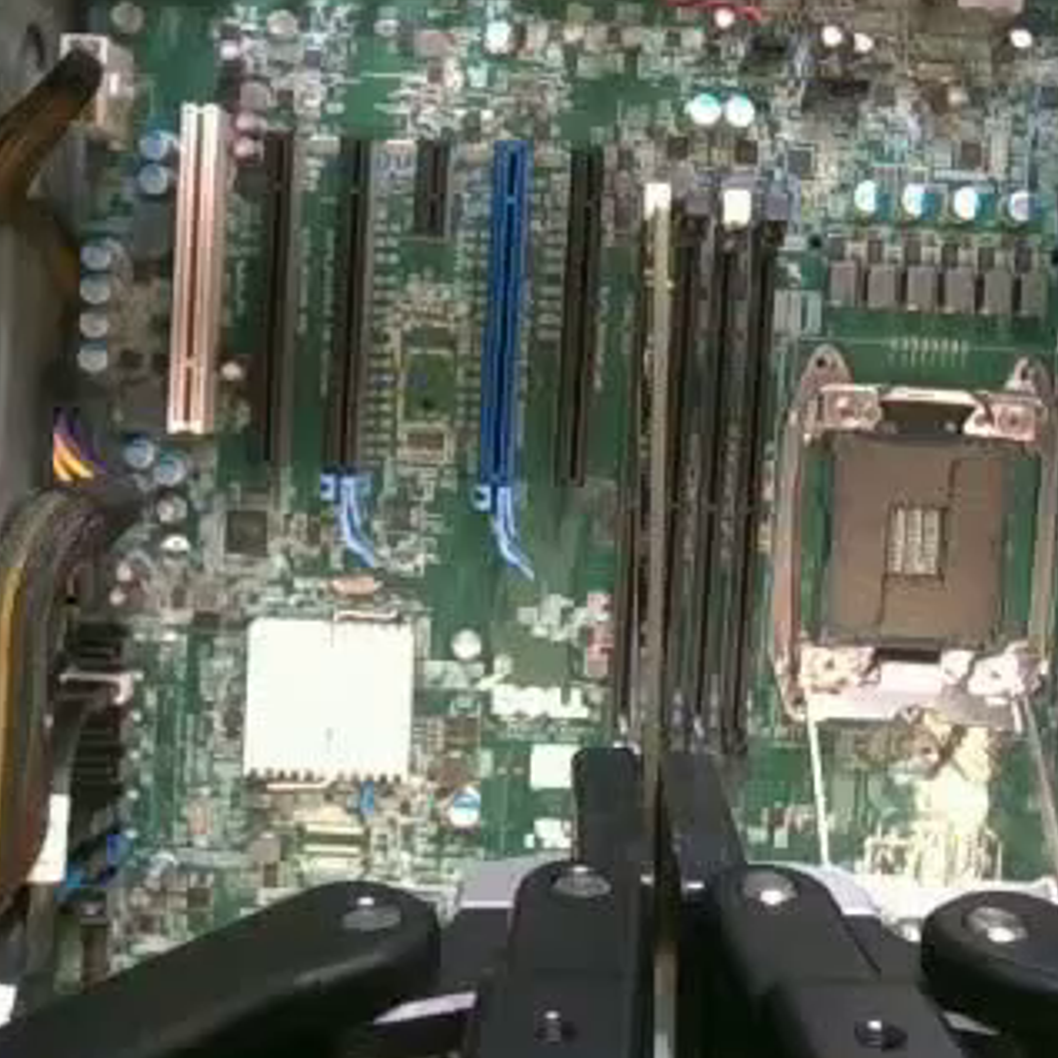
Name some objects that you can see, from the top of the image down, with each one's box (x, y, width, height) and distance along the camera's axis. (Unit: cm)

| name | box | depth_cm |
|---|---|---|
| black memory slot | [257, 130, 43, 337] | 34.6 |
| black memory slot | [324, 137, 46, 337] | 34.6 |
| black memory slot | [411, 137, 40, 100] | 34.4 |
| blue expansion slot | [474, 140, 57, 437] | 34.7 |
| black memory slot | [554, 147, 50, 340] | 34.6 |
| black memory slot | [657, 204, 51, 537] | 35.4 |
| black memory slot | [718, 220, 66, 538] | 35.7 |
| black memory slot | [614, 220, 43, 514] | 35.7 |
| black memory slot | [691, 227, 57, 511] | 35.2 |
| CPU socket | [771, 347, 287, 377] | 35.9 |

